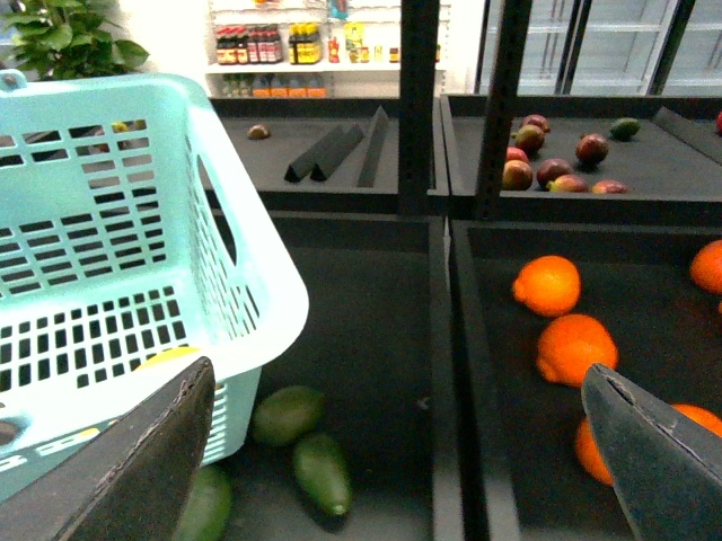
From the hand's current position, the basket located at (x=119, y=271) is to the left.
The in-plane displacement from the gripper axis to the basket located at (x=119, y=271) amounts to 9.7 inches to the left and 5.7 inches down.
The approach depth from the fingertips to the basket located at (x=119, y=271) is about 11.9 inches.
